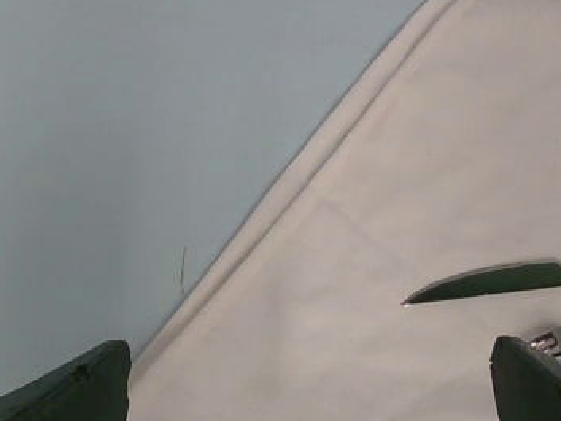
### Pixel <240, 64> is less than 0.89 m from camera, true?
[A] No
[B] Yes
B

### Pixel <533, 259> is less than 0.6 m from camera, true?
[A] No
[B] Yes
B

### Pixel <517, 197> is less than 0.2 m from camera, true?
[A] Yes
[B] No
B

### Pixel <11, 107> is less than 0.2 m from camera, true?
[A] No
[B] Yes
A

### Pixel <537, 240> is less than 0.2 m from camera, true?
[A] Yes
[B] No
B

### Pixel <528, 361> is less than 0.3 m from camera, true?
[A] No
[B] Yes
B

